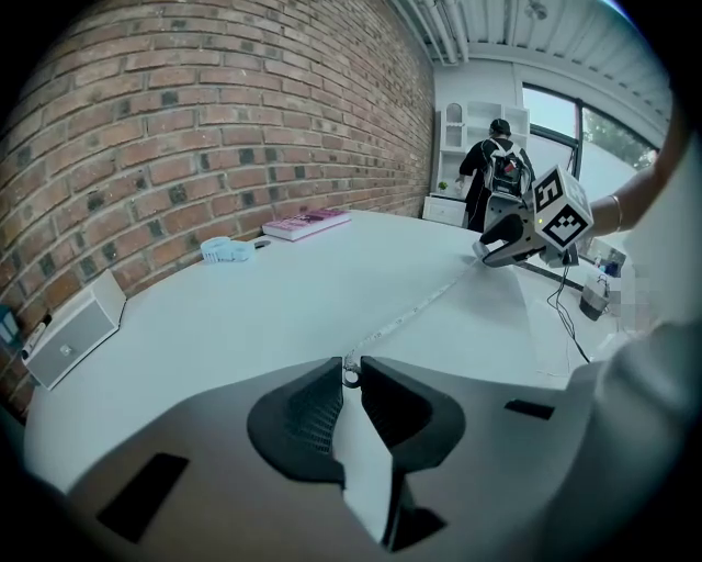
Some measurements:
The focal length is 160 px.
How far is the surface at (385, 197) away from the tape near (410, 311)?
1041 mm
Say whether the tape near (410, 311) is located less than 500 mm from the camera that shot this.
yes
Distance from the surface at (416, 186) to the surface at (328, 277)?
1707 mm
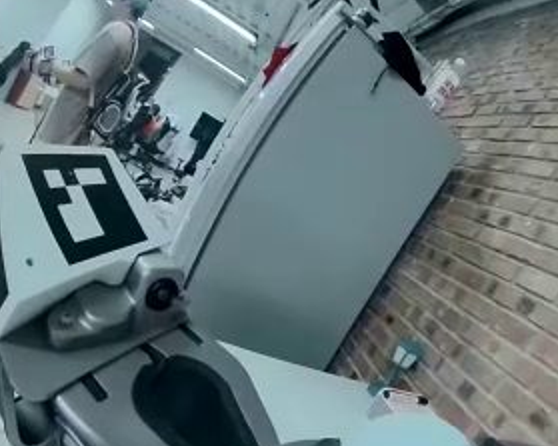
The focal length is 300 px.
How far is the surface at (507, 295) away from the surface at (345, 391)?
451 mm
Say whether the surface at (205, 253) is located less than 2000 mm from the camera that shot this.
yes
Distance from the surface at (367, 181) to the surface at (489, 315)?
472 mm
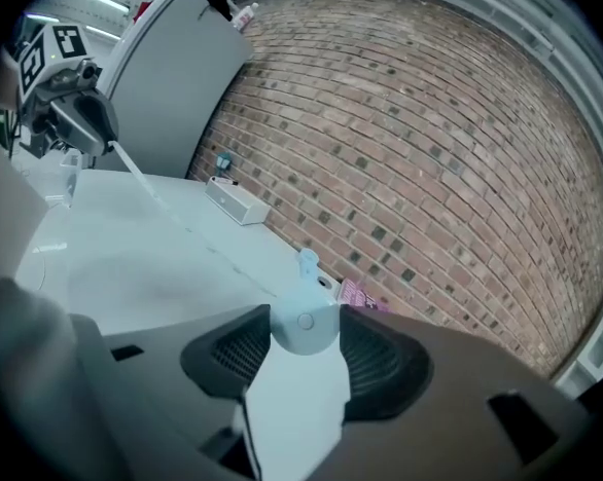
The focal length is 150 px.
How far is the surface at (403, 136) away from the surface at (308, 197)?
408 mm
Say whether the tape near (168, 211) is located less than 700 mm from the camera that shot this.
yes
Distance from the surface at (279, 144) to the tape near (168, 211)?
477 mm
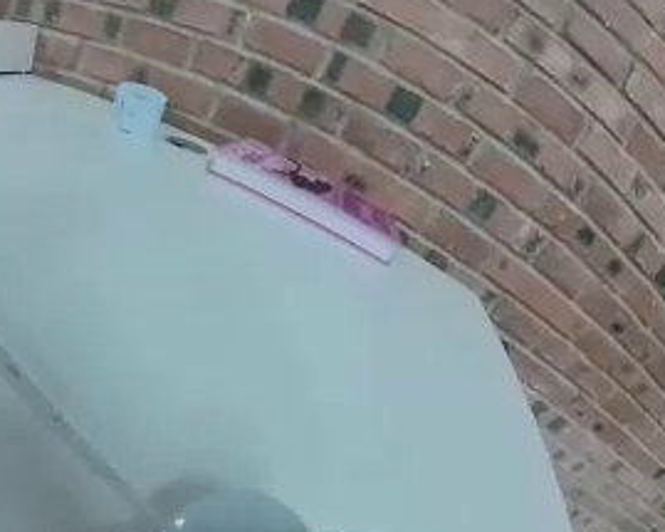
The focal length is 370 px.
How far is the surface at (453, 85) away from the surface at (535, 372)?
518 mm
Say whether the surface at (312, 313) is located less than 500 mm from the camera that shot this.
yes
Distance from the surface at (480, 369) to the surface at (379, 426)?
198 mm
